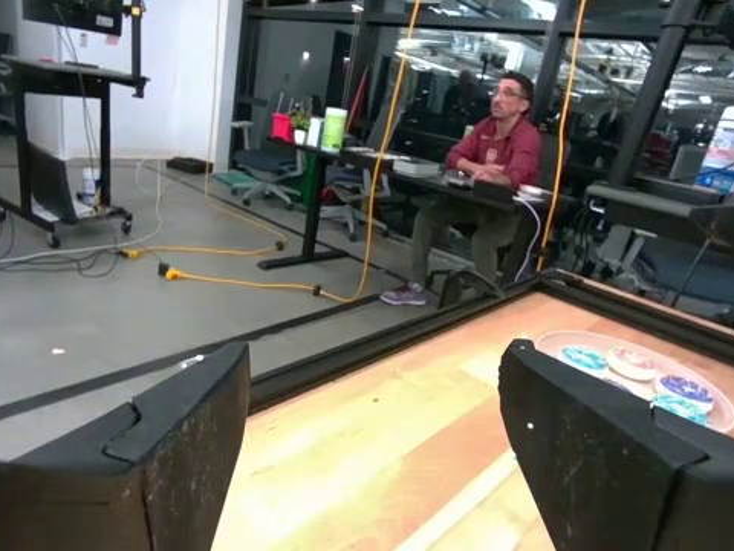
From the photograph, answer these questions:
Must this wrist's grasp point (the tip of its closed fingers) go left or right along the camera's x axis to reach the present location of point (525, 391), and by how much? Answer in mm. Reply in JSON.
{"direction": "right", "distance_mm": 27}

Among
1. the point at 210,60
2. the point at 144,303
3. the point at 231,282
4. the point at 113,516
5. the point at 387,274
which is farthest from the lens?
the point at 210,60

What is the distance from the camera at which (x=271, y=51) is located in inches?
159.27

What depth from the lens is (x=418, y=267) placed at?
103.49 inches

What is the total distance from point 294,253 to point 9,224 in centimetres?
165.2

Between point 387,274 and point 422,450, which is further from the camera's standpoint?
point 387,274

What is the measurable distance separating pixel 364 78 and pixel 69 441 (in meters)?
3.740

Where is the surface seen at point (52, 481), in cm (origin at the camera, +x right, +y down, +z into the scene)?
(-2.7, 1.8, 4.1)

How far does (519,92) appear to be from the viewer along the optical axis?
2.238 metres

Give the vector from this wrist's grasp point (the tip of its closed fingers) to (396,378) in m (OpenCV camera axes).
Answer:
(0.025, 0.077, 0.359)

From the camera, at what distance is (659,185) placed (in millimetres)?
1090

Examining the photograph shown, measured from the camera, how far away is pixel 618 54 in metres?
3.099

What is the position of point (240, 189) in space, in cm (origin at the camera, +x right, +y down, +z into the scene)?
(-95.8, -65.3, 369.7)

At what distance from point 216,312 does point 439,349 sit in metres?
1.814

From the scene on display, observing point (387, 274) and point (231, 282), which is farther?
point (387, 274)

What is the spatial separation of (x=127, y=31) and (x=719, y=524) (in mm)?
3986

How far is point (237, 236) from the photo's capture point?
10.556ft

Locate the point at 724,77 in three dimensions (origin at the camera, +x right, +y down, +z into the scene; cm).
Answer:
(175.8, -97.8, 256.7)

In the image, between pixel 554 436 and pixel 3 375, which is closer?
pixel 554 436

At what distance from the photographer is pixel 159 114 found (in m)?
3.799

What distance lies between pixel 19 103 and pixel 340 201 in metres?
2.005

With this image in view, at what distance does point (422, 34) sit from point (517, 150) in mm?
1871

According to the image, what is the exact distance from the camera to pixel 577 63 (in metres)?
3.201

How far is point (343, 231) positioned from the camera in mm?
3672

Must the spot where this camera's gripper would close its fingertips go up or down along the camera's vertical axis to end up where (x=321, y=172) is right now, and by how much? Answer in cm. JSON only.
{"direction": "up", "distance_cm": 59.3}

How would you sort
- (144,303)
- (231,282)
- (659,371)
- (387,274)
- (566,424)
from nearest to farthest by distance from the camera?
(566,424) < (659,371) < (144,303) < (231,282) < (387,274)

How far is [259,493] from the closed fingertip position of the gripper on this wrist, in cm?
23.8
